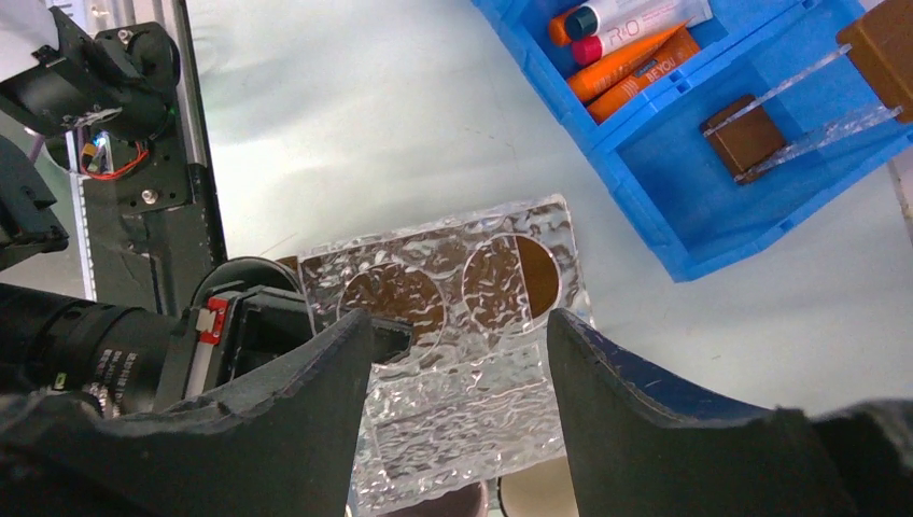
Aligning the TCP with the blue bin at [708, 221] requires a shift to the right.
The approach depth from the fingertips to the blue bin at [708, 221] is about 25.5 cm.
